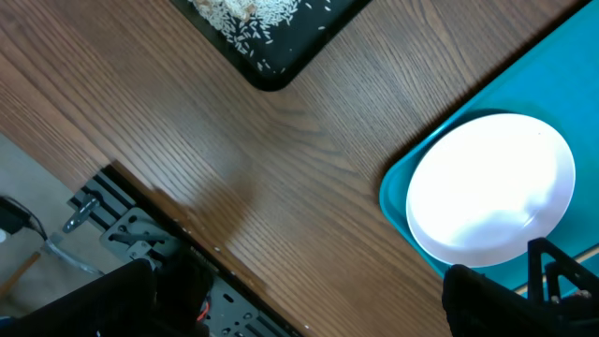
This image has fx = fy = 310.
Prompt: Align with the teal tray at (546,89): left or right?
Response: right

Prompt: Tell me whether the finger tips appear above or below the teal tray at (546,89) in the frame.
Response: below

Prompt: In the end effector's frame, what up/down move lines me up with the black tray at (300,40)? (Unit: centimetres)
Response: 5.5 up

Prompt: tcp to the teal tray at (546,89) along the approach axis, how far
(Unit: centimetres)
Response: 25.5

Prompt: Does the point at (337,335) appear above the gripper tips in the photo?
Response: no

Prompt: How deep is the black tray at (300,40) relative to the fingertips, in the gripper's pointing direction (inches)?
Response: 9.9

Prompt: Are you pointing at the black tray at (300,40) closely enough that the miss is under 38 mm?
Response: no

